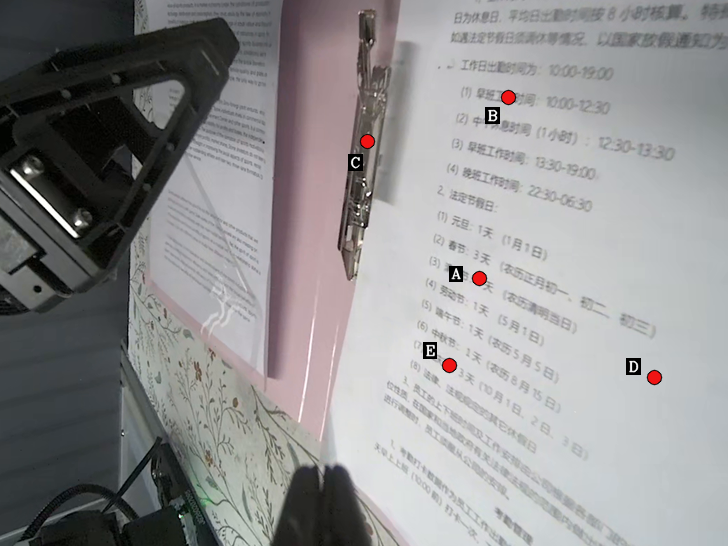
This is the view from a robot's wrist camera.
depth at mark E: 211 mm
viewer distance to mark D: 155 mm
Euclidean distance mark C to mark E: 98 mm
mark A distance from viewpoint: 193 mm
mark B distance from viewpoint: 173 mm
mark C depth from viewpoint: 209 mm
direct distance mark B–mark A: 65 mm
